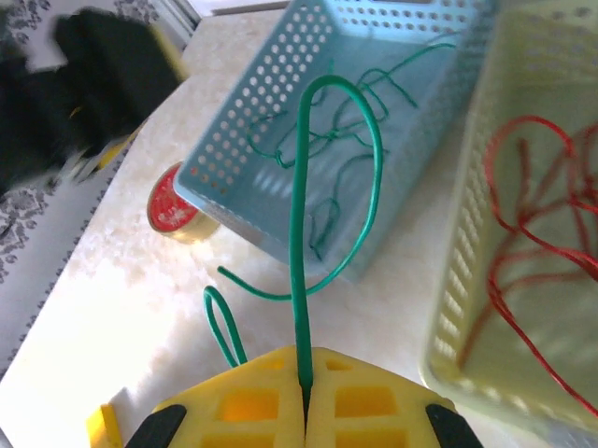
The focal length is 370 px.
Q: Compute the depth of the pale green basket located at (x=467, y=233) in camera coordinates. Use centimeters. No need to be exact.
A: The depth is 27cm.
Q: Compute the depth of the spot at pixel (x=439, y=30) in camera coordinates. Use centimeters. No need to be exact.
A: The depth is 37cm.
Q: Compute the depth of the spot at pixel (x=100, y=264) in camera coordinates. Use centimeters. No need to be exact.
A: The depth is 52cm.
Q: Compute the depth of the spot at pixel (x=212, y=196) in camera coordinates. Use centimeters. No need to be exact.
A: The depth is 42cm.
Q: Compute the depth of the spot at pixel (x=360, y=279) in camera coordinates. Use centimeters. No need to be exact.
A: The depth is 34cm.
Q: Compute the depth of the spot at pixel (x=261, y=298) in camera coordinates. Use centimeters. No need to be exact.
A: The depth is 38cm.
